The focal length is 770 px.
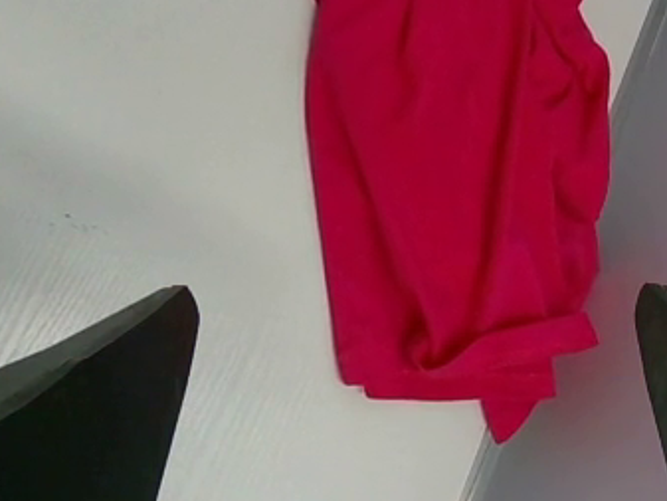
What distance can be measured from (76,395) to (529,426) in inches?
18.16

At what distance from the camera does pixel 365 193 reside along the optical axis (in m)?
0.429

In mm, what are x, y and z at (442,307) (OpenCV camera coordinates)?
(64, 33, 446)

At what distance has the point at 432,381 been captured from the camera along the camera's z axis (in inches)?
17.99

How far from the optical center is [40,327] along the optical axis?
1.190 feet

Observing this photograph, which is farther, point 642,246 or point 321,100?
point 642,246

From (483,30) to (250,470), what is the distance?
10.98 inches

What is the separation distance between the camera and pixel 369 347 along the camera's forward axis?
0.437m

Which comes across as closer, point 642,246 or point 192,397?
point 192,397

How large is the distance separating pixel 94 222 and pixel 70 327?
4.9 centimetres

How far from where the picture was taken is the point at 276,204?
417 millimetres

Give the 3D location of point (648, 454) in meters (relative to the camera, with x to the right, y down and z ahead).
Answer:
(0.193, 0.125, 0.460)

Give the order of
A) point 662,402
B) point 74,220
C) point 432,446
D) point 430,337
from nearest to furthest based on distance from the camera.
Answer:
point 662,402
point 74,220
point 430,337
point 432,446

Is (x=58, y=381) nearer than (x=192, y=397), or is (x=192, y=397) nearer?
(x=58, y=381)

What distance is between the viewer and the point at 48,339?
1.196 feet

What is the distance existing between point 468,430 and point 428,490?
4.5cm

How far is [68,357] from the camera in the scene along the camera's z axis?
0.364 ft

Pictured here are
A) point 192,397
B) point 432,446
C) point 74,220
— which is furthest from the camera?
point 432,446

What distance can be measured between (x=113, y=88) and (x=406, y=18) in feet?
0.548

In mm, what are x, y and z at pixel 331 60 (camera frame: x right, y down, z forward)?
(-1, -102, 413)

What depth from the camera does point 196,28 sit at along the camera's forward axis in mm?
390

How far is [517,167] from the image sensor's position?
450 millimetres

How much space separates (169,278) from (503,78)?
0.223 meters
